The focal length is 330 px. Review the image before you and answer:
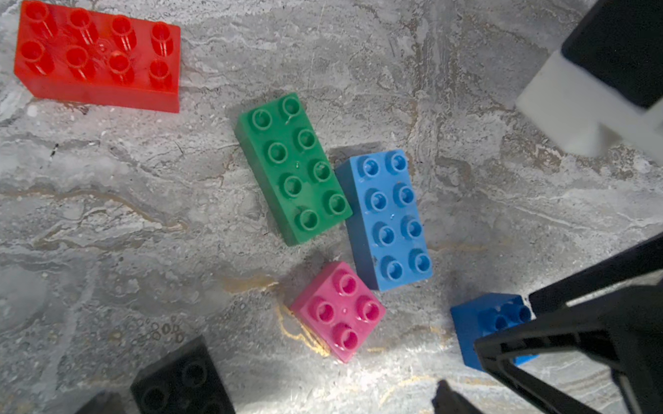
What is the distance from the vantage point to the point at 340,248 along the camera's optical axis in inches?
7.12

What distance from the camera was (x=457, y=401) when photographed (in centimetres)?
9.5

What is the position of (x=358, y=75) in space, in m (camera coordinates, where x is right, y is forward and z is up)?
(0.014, 0.204, 0.072)

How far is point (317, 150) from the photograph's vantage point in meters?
0.164

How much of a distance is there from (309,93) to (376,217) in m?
0.075

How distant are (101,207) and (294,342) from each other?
109 millimetres

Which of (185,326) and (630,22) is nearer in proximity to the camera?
(630,22)

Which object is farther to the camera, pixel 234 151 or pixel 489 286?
pixel 489 286

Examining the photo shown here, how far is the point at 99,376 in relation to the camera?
125mm

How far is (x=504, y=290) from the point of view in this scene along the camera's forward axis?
0.217 m

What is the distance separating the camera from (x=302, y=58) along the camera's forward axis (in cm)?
19.1

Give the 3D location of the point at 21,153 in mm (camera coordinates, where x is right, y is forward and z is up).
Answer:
(-135, 127, 22)

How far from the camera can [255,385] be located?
0.492 ft

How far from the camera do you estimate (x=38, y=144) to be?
131 mm

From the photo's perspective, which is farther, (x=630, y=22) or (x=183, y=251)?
(x=183, y=251)

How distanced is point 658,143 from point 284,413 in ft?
0.548

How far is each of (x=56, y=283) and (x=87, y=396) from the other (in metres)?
0.047

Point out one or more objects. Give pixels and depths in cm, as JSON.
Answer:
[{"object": "light blue brick", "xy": [387, 218], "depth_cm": 17.4}, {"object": "red brick", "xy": [99, 56], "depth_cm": 13.3}, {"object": "green brick", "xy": [292, 170], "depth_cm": 15.7}, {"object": "black brick", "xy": [182, 401], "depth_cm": 11.7}, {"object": "pink brick", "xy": [339, 311], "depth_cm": 15.3}]
